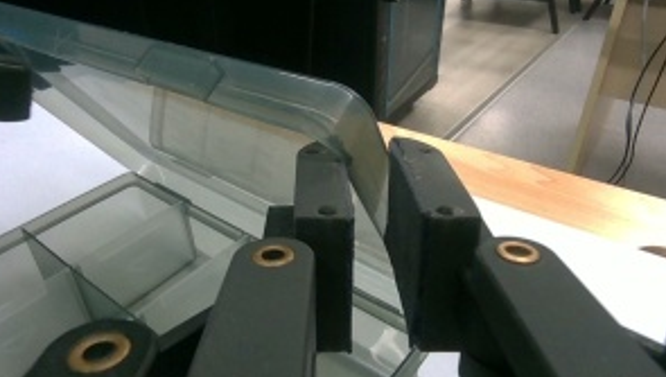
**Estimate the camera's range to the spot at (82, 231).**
Approximately 0.26 m.

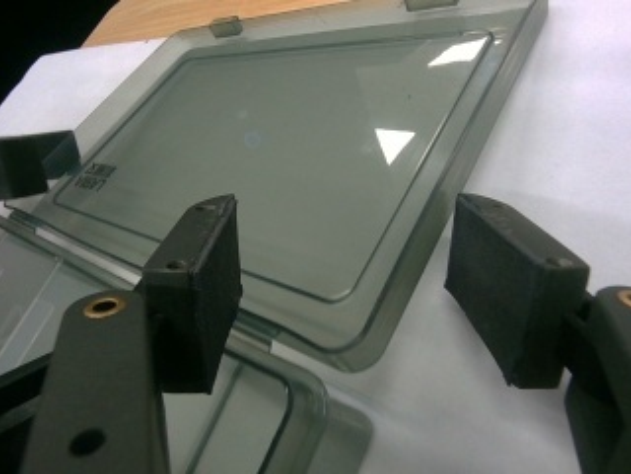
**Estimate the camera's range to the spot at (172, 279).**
Approximately 0.07 m.

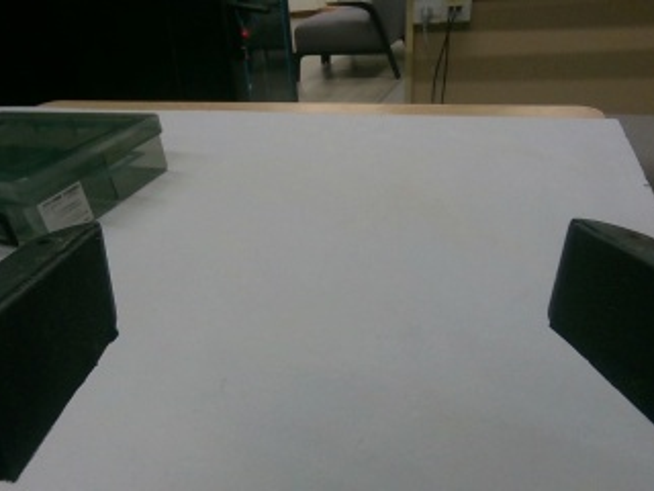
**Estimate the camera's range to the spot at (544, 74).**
Approximately 1.38 m.

